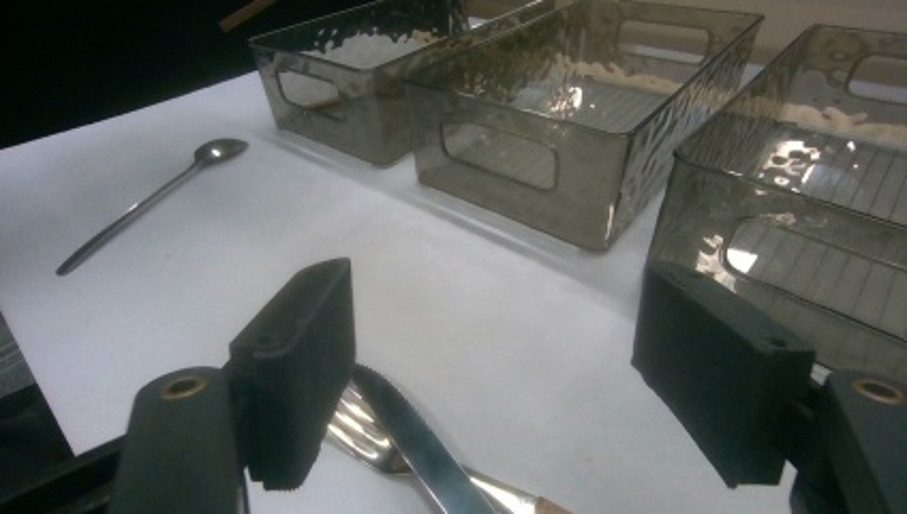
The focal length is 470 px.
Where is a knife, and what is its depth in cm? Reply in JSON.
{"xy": [441, 476], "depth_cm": 16.9}
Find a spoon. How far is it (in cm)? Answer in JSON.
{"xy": [219, 148], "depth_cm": 39.6}
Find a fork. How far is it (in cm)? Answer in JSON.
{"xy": [360, 435], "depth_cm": 19.4}
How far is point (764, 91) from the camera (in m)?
0.295
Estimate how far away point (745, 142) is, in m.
0.307
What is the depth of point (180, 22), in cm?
58.3
